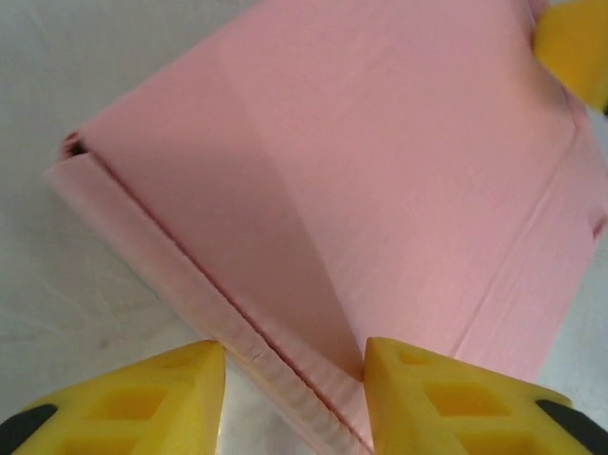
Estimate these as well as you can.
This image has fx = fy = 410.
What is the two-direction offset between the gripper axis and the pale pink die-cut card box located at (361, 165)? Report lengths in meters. Right 0.017 m, then up 0.037 m
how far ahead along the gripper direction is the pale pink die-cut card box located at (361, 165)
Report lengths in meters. 0.027 m
